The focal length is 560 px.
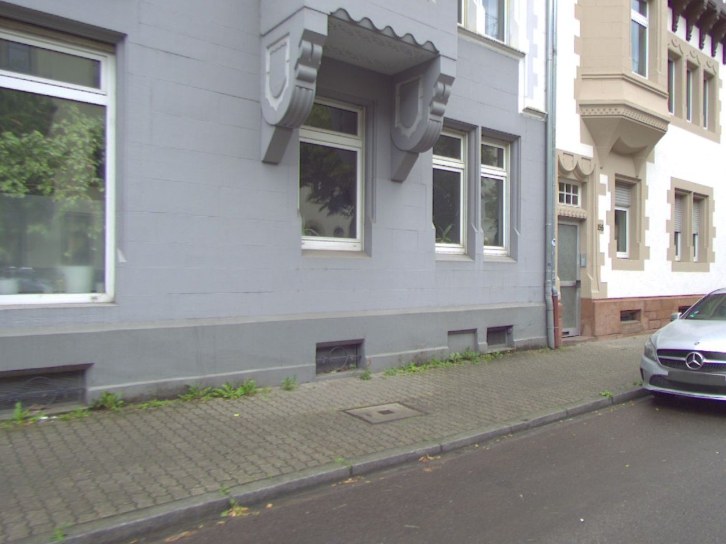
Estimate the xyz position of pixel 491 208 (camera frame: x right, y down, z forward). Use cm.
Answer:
(254, -121, 1090)

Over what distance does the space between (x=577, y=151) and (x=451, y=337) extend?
4.75m

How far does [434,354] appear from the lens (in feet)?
27.4

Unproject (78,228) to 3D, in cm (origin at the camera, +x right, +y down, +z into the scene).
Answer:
(-289, -43, 594)

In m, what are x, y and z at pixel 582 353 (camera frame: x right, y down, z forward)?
(3.83, 1.37, 9.58)

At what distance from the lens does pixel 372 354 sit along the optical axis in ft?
25.2

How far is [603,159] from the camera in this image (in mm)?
11228

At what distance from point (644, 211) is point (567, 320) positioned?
3478 mm

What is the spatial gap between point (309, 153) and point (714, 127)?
38.9ft

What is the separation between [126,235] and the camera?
5911mm

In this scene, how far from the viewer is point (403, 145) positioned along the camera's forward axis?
7704mm

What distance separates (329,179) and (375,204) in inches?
63.6

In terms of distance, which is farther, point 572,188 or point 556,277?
point 572,188

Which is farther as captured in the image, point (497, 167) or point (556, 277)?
point (556, 277)

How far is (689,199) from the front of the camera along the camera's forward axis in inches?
549

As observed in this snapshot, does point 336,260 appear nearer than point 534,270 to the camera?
Yes

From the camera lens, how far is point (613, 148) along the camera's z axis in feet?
38.1

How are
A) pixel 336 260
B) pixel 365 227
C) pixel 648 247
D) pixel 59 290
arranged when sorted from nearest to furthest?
1. pixel 59 290
2. pixel 336 260
3. pixel 365 227
4. pixel 648 247

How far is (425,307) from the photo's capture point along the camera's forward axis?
8322 mm

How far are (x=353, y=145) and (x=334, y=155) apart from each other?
3.99 ft

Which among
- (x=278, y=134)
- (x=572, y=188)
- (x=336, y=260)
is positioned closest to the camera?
(x=278, y=134)

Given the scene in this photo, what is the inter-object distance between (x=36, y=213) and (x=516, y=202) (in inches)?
282

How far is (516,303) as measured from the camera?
959 centimetres
